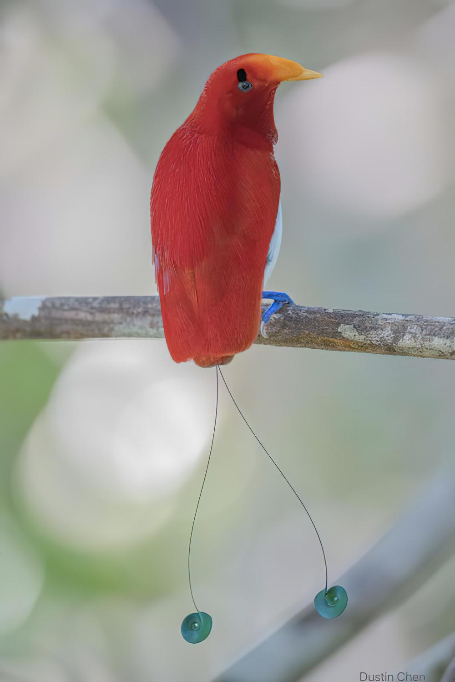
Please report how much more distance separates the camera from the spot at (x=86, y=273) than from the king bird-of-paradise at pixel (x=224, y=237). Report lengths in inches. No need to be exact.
6 inches
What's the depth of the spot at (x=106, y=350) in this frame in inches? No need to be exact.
21 inches
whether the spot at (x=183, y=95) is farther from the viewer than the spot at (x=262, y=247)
yes
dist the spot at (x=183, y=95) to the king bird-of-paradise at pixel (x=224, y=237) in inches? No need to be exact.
7 inches
